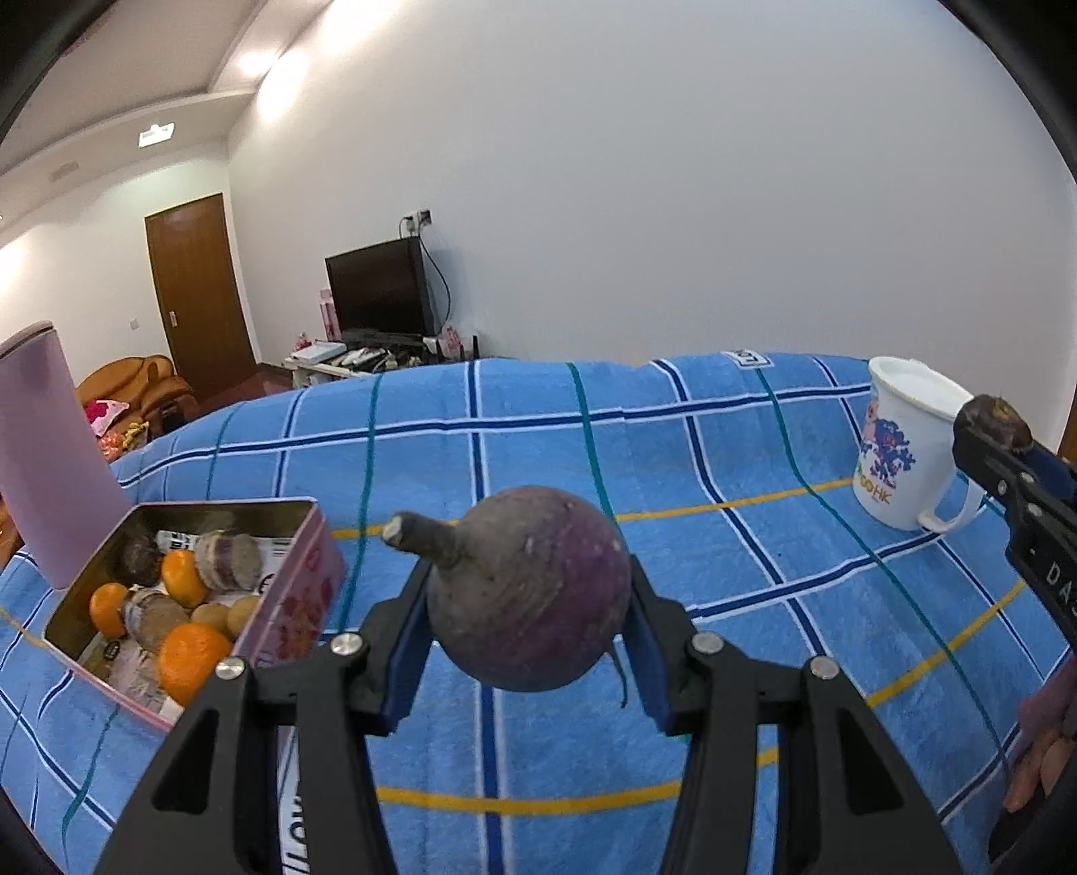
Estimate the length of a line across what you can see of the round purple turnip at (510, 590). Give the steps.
Actual span ≈ 5.0 cm
Edges: (427, 600), (630, 578)
Span in the image = √((630 − 427)² + (600 − 578)²) = 204 px
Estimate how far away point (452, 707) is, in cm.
14.7
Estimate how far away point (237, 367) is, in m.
3.408
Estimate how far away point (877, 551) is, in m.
0.187
